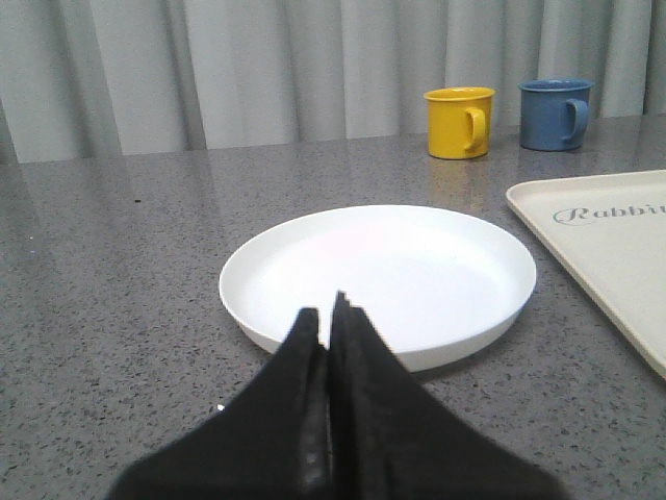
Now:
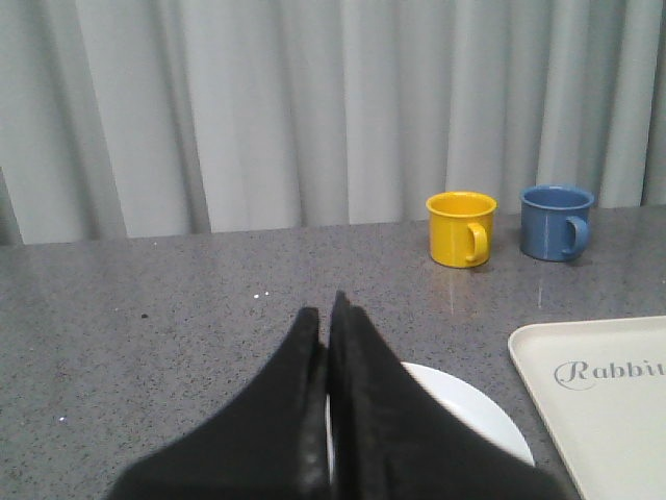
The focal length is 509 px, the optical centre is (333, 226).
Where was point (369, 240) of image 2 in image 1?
[367, 147]
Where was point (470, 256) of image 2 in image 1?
[469, 144]
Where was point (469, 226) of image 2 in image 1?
[468, 110]
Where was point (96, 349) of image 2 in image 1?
[88, 224]
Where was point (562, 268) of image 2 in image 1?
[562, 155]
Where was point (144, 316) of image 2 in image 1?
[137, 202]
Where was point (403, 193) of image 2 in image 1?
[401, 106]
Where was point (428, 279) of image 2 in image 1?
[426, 168]
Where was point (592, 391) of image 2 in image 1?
[592, 225]
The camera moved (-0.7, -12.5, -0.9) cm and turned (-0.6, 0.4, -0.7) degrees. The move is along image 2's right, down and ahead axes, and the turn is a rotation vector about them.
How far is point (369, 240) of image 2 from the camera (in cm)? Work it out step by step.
Match in image 1: (367, 147)
Lens distortion: small
Corrected for the turn = (367, 147) rotated by (0.6, -0.4, 0.7) degrees = (364, 142)
Disparity in y = 142 - 240 = -98 px
Pixels from centre = 142 - 226 = -84 px
Depth = (focal length × move down - pixels from centre × move ahead) / disparity = (509 × (-12.5) - (-84) × (-0.9)) / (-98) = (-6362.5 - 75.6) / (-98) = -6438.1 / (-98) = 65.7 cm
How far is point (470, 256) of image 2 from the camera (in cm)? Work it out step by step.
Match in image 1: (469, 144)
Lens distortion: small
Corrected for the turn = (469, 144) rotated by (0.6, -0.4, 0.7) degrees = (466, 140)
Disparity in y = 140 - 256 = -116 px
Pixels from centre = 140 - 226 = -86 px
Depth = (focal length × move down - pixels from centre × move ahead) / disparity = (509 × (-12.5) - (-86) × (-0.9)) / (-116) = (-6362.5 - 77.4) / (-116) = -6439.9 / (-116) = 55.5 cm
